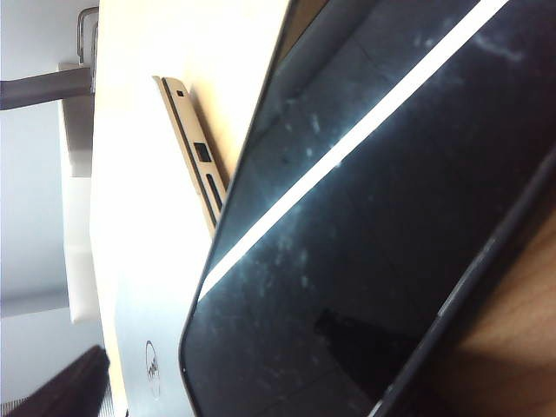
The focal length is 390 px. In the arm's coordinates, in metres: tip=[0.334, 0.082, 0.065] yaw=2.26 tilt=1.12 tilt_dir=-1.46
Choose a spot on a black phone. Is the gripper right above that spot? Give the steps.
Black phone: at (396, 165)
Where the gripper would land: (300, 349)
Error right in the picture ≈ 0.025 m
Error up in the picture ≈ 0.047 m
Picture right, in the arm's axes = (cos(yaw), sin(yaw)) = (cos(2.26), sin(2.26)) = (-0.636, 0.772)
Picture up, in the arm's axes = (-sin(yaw), cos(yaw)) = (-0.772, -0.636)
Move = error right × picture right + error up × picture up = 0.025 × (-0.636, 0.772) + 0.047 × (-0.772, -0.636) = (-0.052, -0.011) m
New position = tip + move = (0.334, 0.082) + (-0.052, -0.011) = (0.282, 0.071) m
Distance to move = √((-0.052)² + (-0.011)²) = 0.053 m
Lined up (within 0.02 m)? 0.053 ≥ 0.02, so no
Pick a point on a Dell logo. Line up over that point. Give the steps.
Dell logo: at (151, 362)
Where the gripper would land: (300, 349)
Error right in the picture ≈ -0.176 m
Error up in the picture ≈ -0.070 m
Picture right, in the arm's axes = (cos(yaw), sin(yaw)) = (cos(2.26), sin(2.26)) = (-0.636, 0.772)
Picture up, in the arm's axes = (-sin(yaw), cos(yaw)) = (-0.772, -0.636)
Move = error right × picture right + error up × picture up = -0.176 × (-0.636, 0.772) + (-0.070) × (-0.772, -0.636) = (0.166, -0.091) m
New position = tip + move = (0.334, 0.082) + (0.166, -0.091) = (0.500, -0.009) m
Distance to move = √(0.166² + (-0.091)²) = 0.189 m
Already lined up (within 0.02 m)? 0.189 ≥ 0.02, so no
